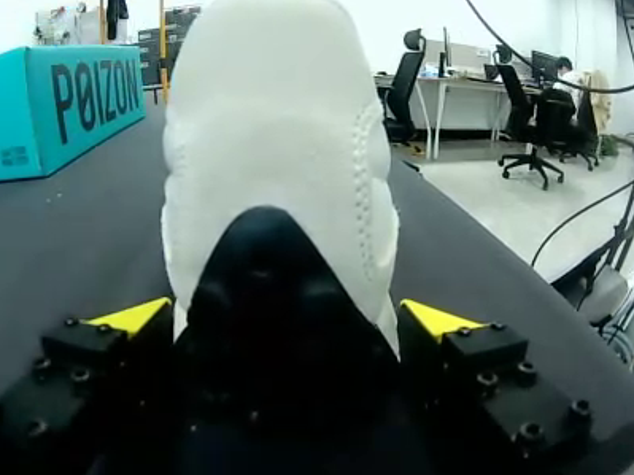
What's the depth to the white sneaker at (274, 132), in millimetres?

76 mm

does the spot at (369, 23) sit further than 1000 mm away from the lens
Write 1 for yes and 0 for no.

1

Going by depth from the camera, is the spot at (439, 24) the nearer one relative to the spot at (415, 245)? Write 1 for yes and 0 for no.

0

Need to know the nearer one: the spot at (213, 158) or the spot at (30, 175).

The spot at (213, 158)

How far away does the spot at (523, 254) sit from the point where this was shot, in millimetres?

1539 mm

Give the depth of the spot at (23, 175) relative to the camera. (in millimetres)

277 mm

